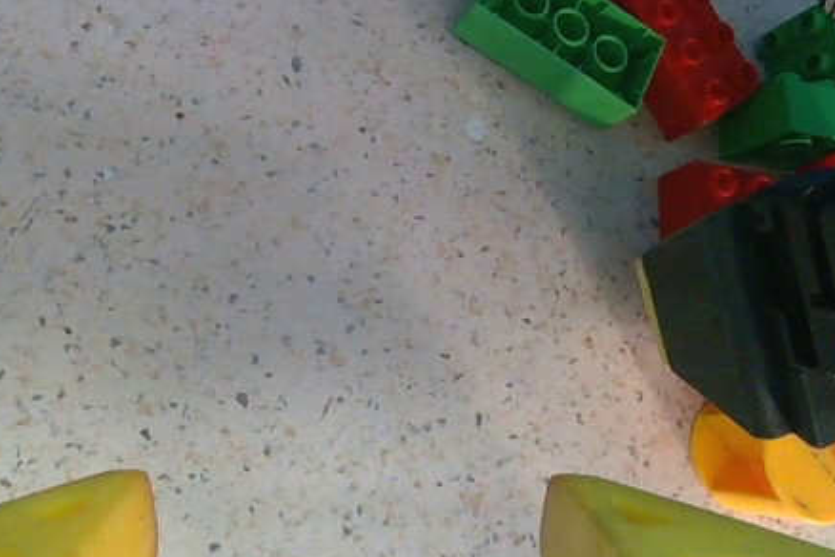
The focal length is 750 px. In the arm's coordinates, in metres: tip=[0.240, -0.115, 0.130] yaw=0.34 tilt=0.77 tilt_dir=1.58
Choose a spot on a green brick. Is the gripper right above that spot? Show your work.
Green brick: at (534, 21)
Going straight down, the gripper lands at: (219, 464)
Offset right in the picture ≈ 0.092 m
Offset up in the picture ≈ 0.138 m
Picture right, in the arm's axes = (cos(yaw), sin(yaw)) = (cos(0.34), sin(0.34)) = (0.943, 0.333)
Picture up, in the arm's axes = (-sin(yaw), cos(yaw)) = (-0.333, 0.943)
Move = offset right × picture right + offset up × picture up = 0.092 × (0.943, 0.333) + 0.138 × (-0.333, 0.943) = (0.041, 0.161) m
New position = tip + move = (0.240, -0.115) + (0.041, 0.161) = (0.281, 0.046) m
Length of the move = √(0.041² + 0.161²) = 0.166 m
Lined up (within 0.02 m)? 0.166 ≥ 0.02, so no
